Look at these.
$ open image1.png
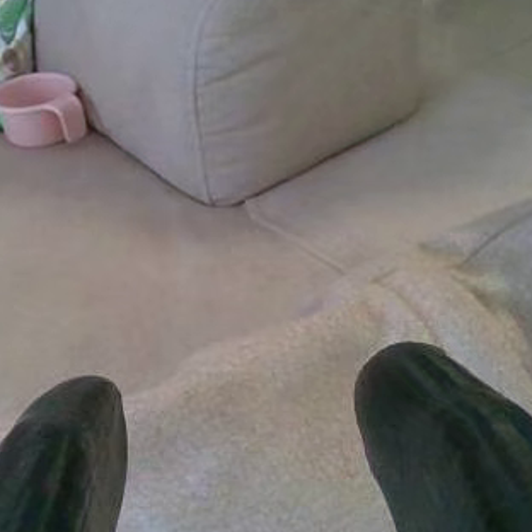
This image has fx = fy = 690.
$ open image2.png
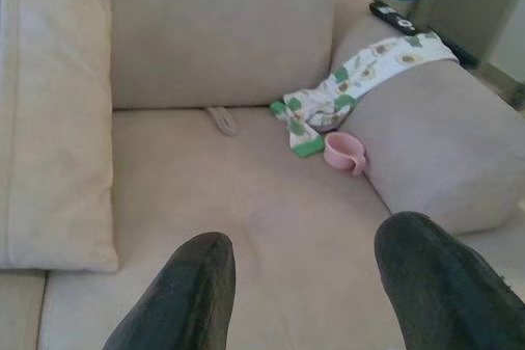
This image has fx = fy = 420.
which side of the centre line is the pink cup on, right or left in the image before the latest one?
left
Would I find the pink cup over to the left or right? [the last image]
right
